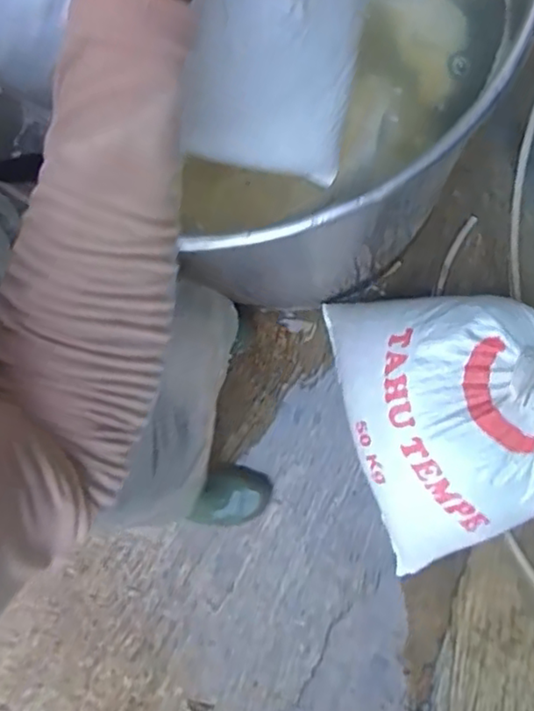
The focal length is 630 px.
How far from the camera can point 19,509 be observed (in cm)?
24.9

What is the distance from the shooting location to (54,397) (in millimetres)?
271

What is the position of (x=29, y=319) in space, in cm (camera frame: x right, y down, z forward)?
(-9.7, -1.7, 27.0)

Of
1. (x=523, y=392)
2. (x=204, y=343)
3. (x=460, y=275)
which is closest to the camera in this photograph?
(x=204, y=343)

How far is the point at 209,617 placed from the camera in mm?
1381

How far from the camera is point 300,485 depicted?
137.4 cm

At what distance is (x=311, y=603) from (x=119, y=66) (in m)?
1.288

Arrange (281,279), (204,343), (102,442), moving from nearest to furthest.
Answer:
(102,442) < (204,343) < (281,279)

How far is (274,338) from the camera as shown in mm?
1387

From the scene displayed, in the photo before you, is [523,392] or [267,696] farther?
[267,696]

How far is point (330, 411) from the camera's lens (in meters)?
1.360

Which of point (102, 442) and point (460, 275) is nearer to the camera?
point (102, 442)

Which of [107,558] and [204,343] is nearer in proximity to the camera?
[204,343]

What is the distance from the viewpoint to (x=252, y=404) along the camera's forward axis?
4.561 ft

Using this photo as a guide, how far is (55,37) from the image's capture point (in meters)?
0.332

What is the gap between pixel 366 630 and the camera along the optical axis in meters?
1.362

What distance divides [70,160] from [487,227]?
1.242 metres

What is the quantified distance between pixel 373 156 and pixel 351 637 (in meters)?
0.982

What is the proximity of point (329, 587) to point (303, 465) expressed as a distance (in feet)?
0.762

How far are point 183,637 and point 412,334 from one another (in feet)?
2.430

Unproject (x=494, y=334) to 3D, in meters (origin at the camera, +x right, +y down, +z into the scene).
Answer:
(0.416, -0.043, 1.137)

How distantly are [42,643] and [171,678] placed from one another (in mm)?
266

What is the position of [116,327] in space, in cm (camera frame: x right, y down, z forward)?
(-6.3, -1.4, 27.7)
